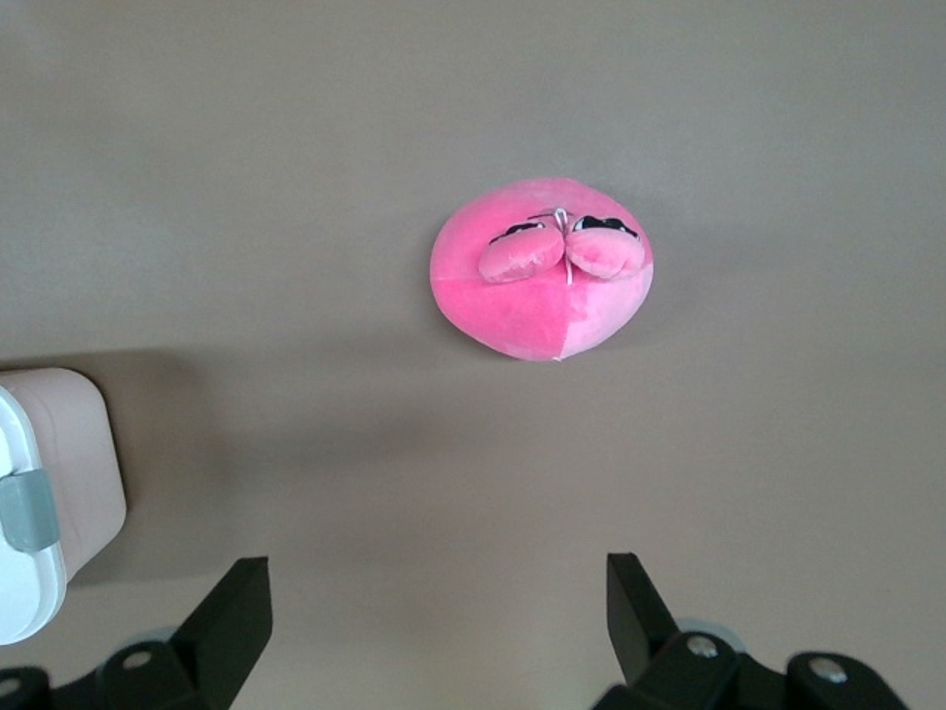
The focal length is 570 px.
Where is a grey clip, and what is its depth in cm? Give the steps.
Position in the image: (27, 506)
Endpoints: (19, 474), (35, 551)
Span in pixels = √((35 − 19)² + (551 − 474)²) = 79 px
Actual span ≈ 6.3 cm
Distance from the camera = focal length × actual span ÷ span in pixels = 570 × 6.3 ÷ 79 = 45.5 cm
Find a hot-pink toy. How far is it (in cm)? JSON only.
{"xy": [543, 265], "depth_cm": 38.7}
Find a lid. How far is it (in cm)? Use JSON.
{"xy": [31, 555], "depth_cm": 46.0}
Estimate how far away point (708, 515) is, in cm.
60.5
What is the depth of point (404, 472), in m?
0.61
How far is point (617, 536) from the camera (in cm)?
61.3
